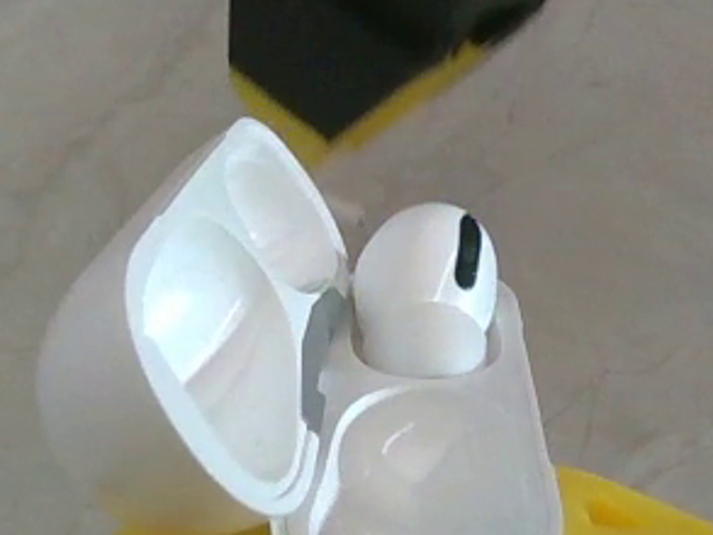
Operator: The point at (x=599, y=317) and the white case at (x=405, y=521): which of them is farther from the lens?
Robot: The point at (x=599, y=317) lies farther out.
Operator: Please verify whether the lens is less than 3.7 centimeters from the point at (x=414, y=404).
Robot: no
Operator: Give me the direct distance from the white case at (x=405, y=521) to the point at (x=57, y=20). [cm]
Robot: I get 37.7 centimeters.
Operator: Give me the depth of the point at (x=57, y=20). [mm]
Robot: Maybe 402 millimeters.
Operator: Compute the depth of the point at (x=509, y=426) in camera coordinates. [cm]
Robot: Approximately 7.9 centimeters.
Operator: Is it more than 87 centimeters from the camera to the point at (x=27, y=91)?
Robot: no
